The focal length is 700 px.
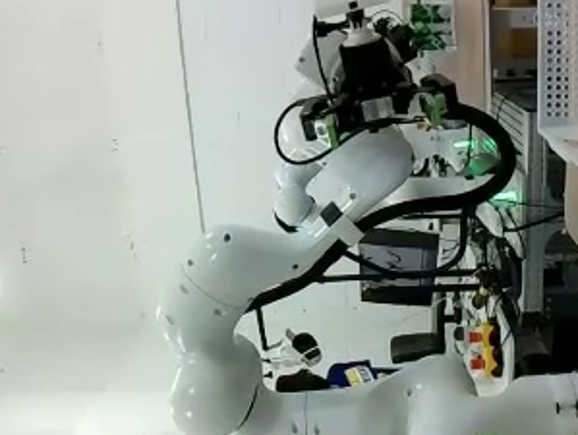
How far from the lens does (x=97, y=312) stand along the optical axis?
4752 millimetres

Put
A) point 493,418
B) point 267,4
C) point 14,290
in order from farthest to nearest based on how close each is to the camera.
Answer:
point 14,290, point 267,4, point 493,418

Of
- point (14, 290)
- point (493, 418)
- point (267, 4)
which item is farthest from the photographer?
point (14, 290)

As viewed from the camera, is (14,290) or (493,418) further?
(14,290)

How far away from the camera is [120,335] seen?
458.4 centimetres

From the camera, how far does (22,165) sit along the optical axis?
4447mm

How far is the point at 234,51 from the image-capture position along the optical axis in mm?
4341

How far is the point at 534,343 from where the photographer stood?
8.416ft

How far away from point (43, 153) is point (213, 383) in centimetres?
395.4

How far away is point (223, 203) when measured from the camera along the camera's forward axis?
15.125 feet

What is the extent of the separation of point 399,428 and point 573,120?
484mm

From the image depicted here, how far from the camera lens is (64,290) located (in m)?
4.700

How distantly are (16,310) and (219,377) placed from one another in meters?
4.319

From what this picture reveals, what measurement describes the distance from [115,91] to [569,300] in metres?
3.251

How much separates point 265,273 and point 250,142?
367.5 cm

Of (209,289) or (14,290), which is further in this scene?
(14,290)

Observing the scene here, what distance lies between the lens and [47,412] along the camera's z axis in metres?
3.641

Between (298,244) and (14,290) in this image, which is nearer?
(298,244)

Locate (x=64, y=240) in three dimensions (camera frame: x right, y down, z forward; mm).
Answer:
(-1534, 138, 4601)

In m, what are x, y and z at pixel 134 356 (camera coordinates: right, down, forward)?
(-0.988, 0.871, 4.289)

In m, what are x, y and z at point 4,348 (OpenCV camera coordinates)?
(-1.946, 0.859, 4.421)

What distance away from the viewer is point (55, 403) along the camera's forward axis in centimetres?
375.1

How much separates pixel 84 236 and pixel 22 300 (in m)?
0.691
